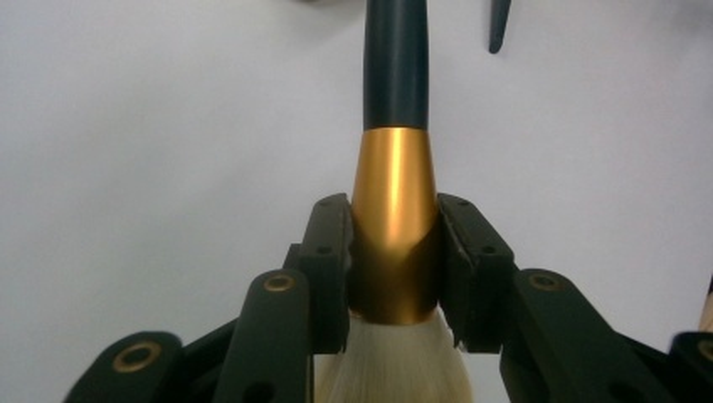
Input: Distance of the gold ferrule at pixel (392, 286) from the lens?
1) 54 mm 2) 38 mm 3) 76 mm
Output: 3
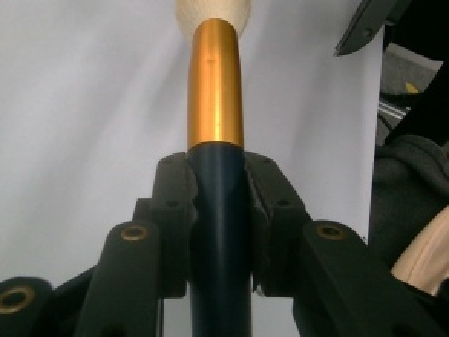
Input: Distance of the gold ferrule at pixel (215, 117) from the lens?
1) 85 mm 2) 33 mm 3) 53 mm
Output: 1
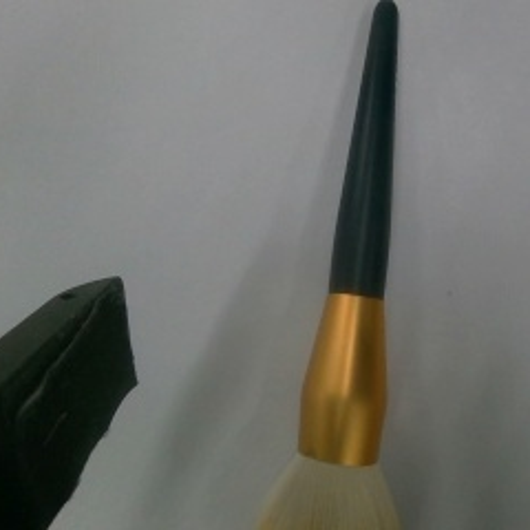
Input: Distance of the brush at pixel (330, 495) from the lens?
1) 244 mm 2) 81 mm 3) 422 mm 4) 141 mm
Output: 4
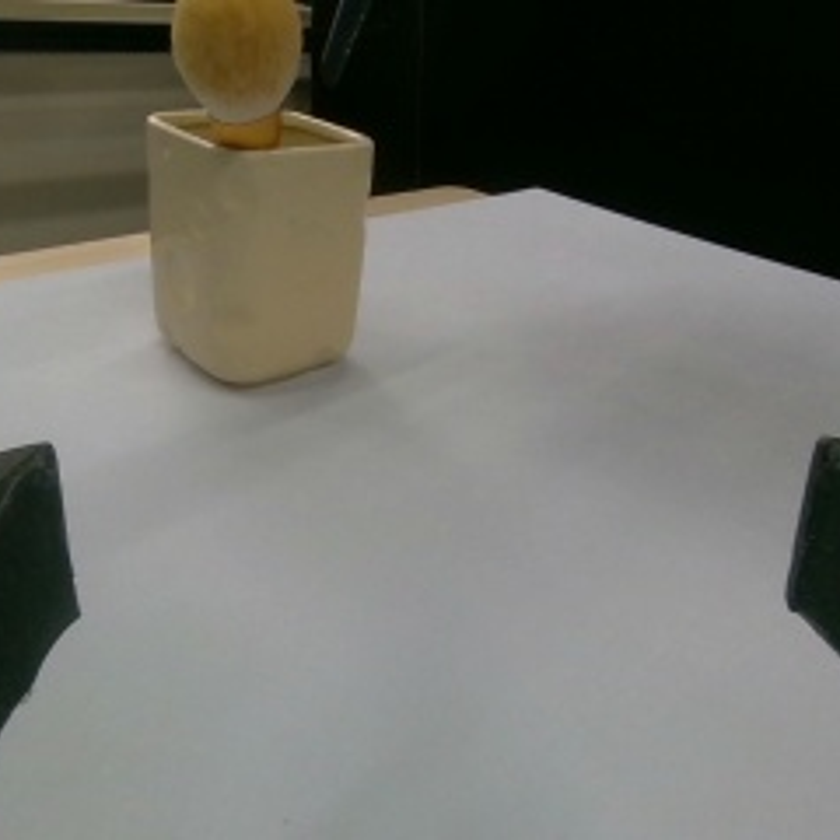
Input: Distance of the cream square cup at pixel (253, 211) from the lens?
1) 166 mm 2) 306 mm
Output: 2
